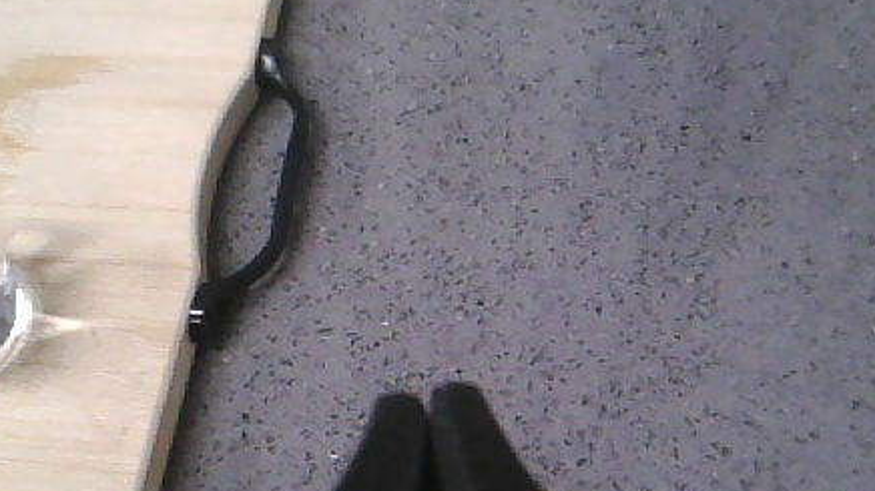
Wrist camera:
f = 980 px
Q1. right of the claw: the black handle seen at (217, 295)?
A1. no

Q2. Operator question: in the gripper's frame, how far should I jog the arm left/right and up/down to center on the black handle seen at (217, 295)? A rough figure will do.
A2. left: 6 cm; down: 6 cm

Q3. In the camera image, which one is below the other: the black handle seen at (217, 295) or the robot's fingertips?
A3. the robot's fingertips

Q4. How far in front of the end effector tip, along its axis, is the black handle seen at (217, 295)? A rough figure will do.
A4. 16 cm

